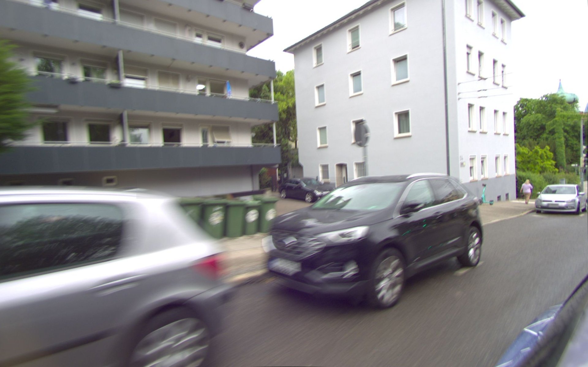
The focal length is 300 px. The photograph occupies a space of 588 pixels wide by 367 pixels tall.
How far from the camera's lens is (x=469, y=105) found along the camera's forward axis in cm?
1763

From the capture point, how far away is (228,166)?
19.4m

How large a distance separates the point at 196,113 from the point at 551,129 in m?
65.9

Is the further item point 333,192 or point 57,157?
point 57,157

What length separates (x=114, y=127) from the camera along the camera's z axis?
605 inches

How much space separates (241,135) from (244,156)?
87.4 inches

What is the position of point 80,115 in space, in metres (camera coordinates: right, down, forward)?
(-9.99, -2.98, 14.49)

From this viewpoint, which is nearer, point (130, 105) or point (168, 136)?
point (130, 105)

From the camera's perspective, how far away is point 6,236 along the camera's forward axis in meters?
2.76

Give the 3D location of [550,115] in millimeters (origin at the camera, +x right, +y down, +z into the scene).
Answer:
(51687, -12430, 60322)

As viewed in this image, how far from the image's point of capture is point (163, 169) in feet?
55.4

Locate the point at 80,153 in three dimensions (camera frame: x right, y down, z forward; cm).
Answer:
(-918, -112, 1329)

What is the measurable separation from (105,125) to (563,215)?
23.9m

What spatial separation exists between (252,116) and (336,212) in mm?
15436

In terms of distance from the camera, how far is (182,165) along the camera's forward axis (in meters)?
16.1

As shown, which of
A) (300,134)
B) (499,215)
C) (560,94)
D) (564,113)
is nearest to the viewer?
(499,215)

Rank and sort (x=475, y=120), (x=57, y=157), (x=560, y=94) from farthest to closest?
(x=560, y=94) > (x=475, y=120) > (x=57, y=157)

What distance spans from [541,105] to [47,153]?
262ft

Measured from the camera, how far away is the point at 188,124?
58.5 ft

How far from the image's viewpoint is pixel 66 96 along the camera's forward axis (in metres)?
13.0

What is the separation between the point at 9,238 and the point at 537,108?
87.9m

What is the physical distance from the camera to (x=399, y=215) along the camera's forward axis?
158 inches

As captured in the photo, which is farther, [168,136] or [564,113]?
[564,113]
